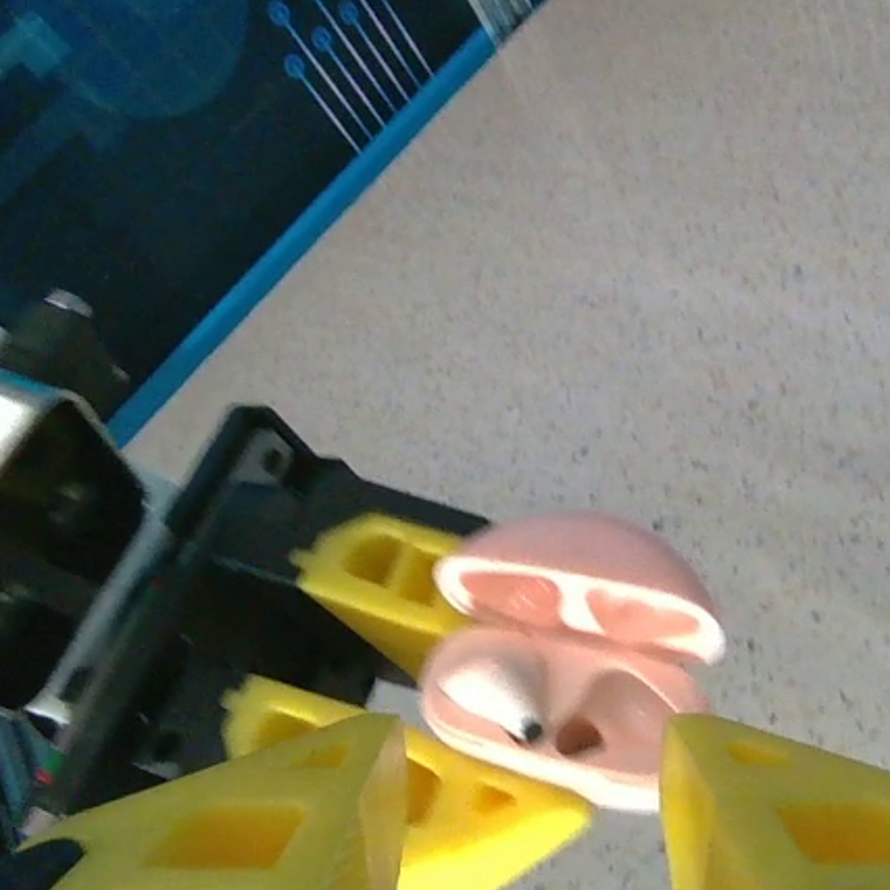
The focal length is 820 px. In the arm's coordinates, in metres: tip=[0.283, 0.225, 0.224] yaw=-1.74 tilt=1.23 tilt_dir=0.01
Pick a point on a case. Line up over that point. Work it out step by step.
Case: at (570, 674)
Spot straight below the gripper: below the picture
Offset right in the picture ≈ -0.007 m
Offset up in the picture ≈ 0.025 m
Picture right, in the arm's axes = (cos(yaw), sin(yaw)) = (cos(-1.74), sin(-1.74)) = (-0.168, -0.986)
Picture up, in the arm's axes = (-sin(yaw), cos(yaw)) = (0.986, -0.168)
Move = offset right × picture right + offset up × picture up = -0.007 × (-0.168, -0.986) + 0.025 × (0.986, -0.168) = (0.026, 0.003) m
Goal = tip + move = (0.283, 0.225) + (0.026, 0.003) = (0.309, 0.228) m
Length of the move = √(0.026² + 0.003²) = 0.026 m
Lined up already (within 0.02 m)? 0.026 ≥ 0.02, so no
